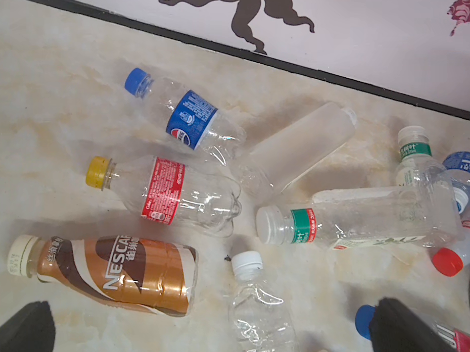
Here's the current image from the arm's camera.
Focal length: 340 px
how wide would u say the blue-capped bottle @ 175,108 is
In inches, please. Leave out the unit.
2.2
Estimate how far from the lens the blue-capped bottle @ 175,108 is. In inches, please. Leave out the unit.
15.3
Next: overall length of the blue-capped bottle @ 175,108. In inches, please. Leave out the unit.
6.2
Need to know how long the brown bottle @ 138,274 is before moving on. In inches, please. Leave out the unit.
6.4
